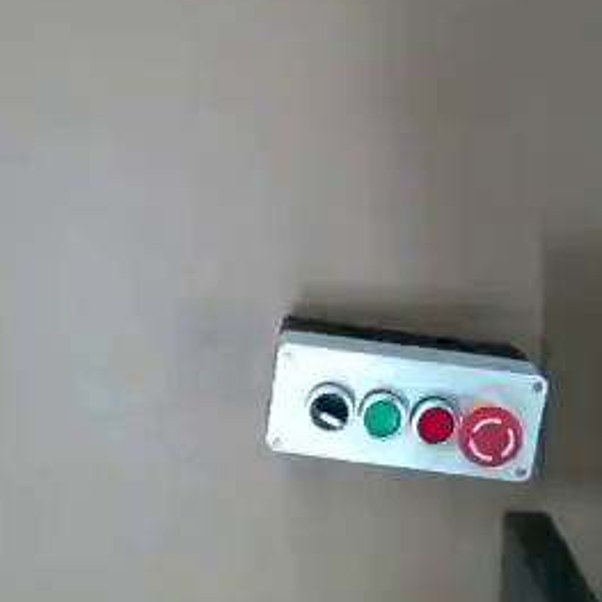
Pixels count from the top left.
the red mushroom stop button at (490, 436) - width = 3.8 cm.
